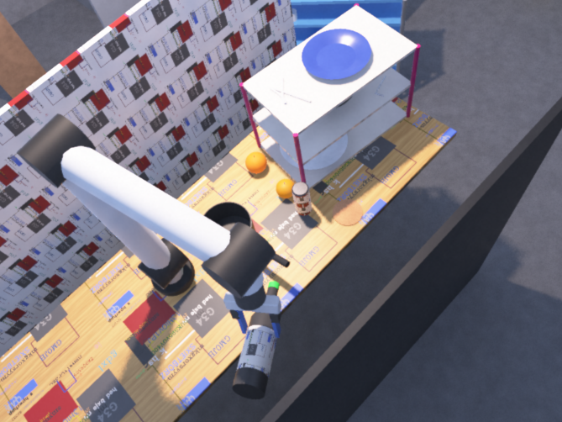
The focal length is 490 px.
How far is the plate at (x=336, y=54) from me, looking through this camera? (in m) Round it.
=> 1.5m
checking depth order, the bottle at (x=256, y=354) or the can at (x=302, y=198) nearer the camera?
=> the bottle
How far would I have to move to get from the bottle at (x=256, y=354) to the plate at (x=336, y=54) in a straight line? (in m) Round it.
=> 0.9m
